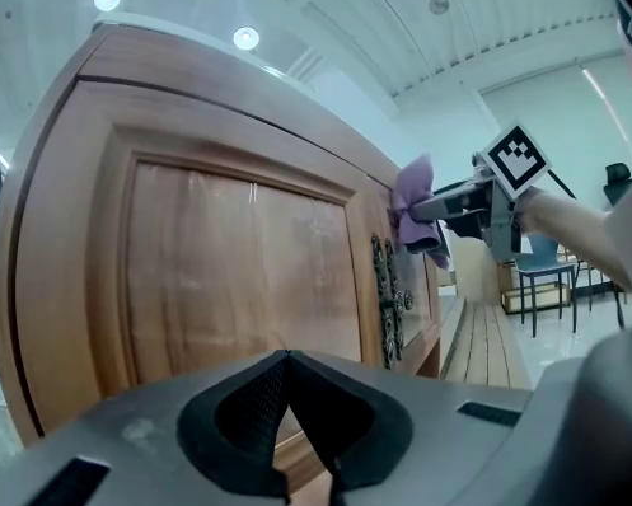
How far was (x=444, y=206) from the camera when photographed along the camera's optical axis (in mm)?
228

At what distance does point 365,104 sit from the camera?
263.8 cm

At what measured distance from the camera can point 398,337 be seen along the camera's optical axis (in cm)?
20.9

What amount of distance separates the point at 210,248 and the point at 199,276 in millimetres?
16

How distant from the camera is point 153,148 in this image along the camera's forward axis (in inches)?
2.83

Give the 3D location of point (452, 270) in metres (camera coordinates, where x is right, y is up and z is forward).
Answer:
(1.531, -0.184, 1.974)

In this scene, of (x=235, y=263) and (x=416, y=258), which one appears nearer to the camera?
(x=235, y=263)

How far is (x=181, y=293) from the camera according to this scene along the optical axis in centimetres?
7.7

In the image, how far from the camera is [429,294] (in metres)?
0.361

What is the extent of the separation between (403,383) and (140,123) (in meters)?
0.173

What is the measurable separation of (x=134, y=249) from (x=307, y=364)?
10.2cm

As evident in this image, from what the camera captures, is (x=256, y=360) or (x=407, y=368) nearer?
(x=256, y=360)

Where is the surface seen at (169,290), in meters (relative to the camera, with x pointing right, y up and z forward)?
(-0.068, -0.018, 0.073)

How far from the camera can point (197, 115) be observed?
0.295ft

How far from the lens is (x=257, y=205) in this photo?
118 millimetres

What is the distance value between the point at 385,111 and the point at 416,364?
10.037 feet

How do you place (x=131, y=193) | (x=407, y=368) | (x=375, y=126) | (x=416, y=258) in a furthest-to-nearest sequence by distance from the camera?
(x=375, y=126) → (x=416, y=258) → (x=407, y=368) → (x=131, y=193)

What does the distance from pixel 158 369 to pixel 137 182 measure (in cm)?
9.3

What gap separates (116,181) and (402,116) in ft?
10.569

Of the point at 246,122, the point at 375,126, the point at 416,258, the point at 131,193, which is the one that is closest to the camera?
the point at 131,193

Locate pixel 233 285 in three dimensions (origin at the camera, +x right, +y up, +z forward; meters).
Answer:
(-0.045, -0.018, 0.098)

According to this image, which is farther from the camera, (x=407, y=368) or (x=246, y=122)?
(x=407, y=368)

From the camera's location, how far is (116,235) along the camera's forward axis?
0.057m
